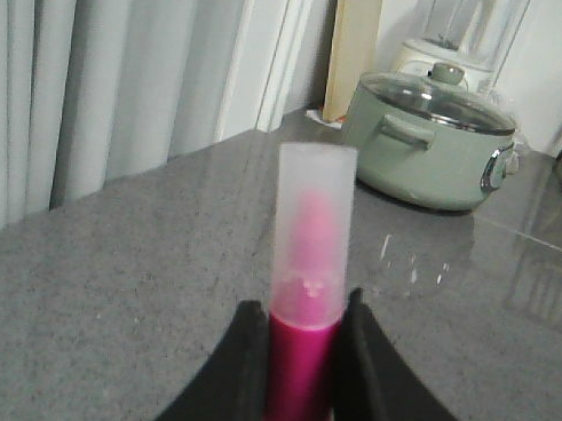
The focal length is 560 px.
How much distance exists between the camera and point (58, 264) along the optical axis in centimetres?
47.9

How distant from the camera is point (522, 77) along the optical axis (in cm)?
130.7

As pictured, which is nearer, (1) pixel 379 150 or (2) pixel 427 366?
(2) pixel 427 366

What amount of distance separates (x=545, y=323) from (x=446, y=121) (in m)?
0.28

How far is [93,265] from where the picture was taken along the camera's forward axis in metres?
0.49

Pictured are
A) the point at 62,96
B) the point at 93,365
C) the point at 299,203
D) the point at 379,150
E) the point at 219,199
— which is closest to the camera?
the point at 299,203

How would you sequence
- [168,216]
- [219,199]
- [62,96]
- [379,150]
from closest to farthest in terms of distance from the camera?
1. [62,96]
2. [168,216]
3. [219,199]
4. [379,150]

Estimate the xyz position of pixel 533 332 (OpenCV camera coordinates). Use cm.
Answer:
(26.3, 12.6, 58.6)

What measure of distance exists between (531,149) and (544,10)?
1.055 ft

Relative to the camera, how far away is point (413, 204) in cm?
81.0

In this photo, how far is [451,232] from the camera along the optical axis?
756mm

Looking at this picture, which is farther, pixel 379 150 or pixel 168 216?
pixel 379 150

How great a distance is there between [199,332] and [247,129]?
0.51 metres

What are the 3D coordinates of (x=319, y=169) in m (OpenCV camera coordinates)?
(0.007, -0.008, 0.105)

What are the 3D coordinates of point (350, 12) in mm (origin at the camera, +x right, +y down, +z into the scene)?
(130, -370, 1032)

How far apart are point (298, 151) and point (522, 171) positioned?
115.2 cm

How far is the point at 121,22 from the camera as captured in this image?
0.55m

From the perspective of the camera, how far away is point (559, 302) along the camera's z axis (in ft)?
2.17

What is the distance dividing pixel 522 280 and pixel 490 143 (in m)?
0.19

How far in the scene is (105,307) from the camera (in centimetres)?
44.9

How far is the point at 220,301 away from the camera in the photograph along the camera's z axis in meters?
0.49

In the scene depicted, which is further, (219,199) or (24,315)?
(219,199)

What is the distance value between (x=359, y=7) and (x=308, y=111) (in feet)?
0.73
